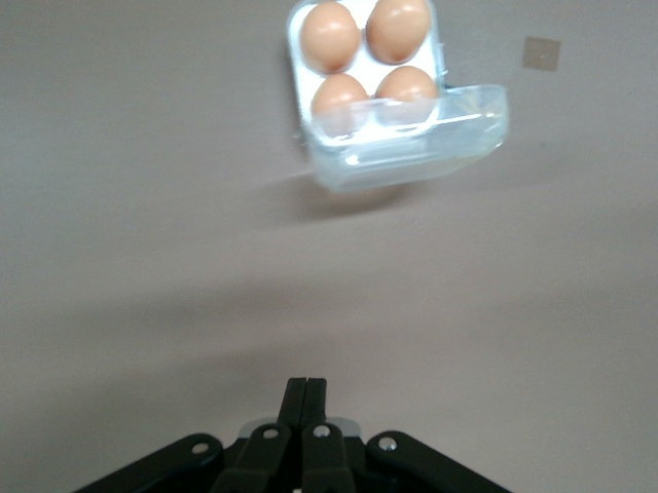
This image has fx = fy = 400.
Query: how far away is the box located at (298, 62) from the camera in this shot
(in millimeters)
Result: 268 mm
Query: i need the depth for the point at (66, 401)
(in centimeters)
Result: 31.8 cm
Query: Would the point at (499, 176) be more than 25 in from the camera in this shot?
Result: No
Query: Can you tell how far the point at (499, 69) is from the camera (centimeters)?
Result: 30.9 cm
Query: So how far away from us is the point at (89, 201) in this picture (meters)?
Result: 0.298 m
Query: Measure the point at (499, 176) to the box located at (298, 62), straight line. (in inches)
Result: 7.0 in
